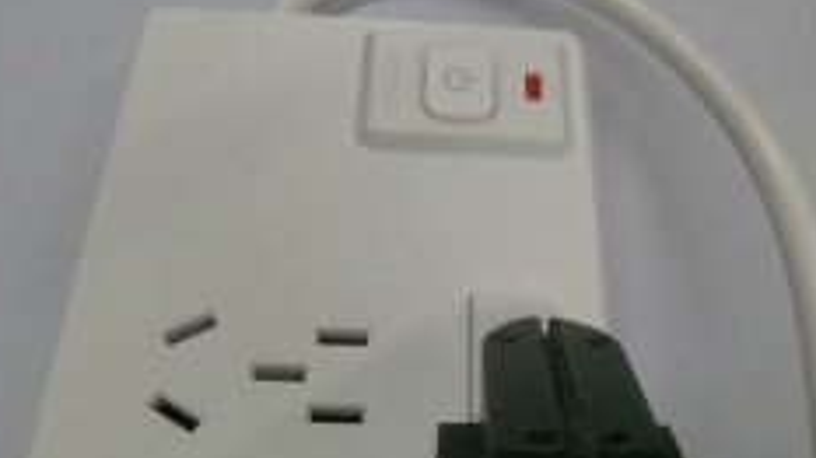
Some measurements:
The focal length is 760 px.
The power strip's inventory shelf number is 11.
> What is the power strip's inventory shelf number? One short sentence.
The power strip's inventory shelf number is 11.
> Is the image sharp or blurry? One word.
Blurry
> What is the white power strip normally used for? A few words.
Powering electrical devices
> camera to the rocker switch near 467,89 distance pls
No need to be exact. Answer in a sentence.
Looking through the camera, the rocker switch near 467,89 is about 0.14 m away.
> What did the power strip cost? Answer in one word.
Unknown
